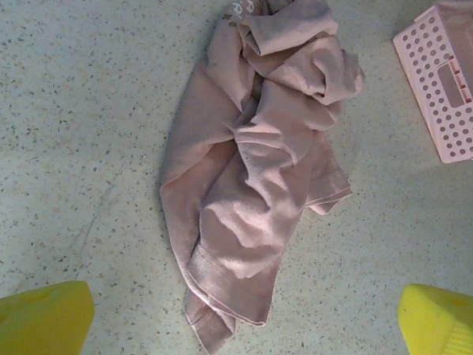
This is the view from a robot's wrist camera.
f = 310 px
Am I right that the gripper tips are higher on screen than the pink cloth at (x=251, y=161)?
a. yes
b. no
b

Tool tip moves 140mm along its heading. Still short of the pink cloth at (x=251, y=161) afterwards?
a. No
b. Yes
b

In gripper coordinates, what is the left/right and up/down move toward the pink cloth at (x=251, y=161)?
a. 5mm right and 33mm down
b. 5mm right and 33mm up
a

